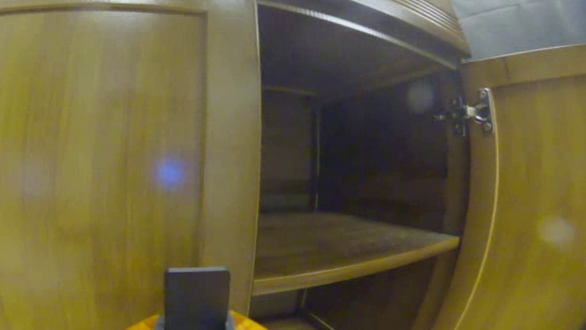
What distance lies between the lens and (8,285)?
0.11 metres

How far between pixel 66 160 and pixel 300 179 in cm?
53.2

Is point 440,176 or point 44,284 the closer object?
point 44,284

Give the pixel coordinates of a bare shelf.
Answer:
(334, 249)

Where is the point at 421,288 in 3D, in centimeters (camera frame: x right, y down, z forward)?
(19.8, 18.5, 36.7)

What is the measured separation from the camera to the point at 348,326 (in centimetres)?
47.7

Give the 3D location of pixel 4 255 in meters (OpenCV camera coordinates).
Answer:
(-0.162, 0.064, 0.107)

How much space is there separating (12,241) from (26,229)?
0.01 m

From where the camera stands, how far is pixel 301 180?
64.4 cm

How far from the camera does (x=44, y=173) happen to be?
124mm

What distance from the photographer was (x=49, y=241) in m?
0.12

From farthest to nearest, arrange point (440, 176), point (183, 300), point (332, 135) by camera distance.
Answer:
point (332, 135) → point (440, 176) → point (183, 300)

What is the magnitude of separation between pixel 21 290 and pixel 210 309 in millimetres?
128

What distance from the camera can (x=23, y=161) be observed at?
0.12m

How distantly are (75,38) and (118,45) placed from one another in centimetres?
2.9

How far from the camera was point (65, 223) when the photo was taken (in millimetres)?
130

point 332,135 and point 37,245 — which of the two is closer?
point 37,245

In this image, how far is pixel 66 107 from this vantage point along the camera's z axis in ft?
0.43
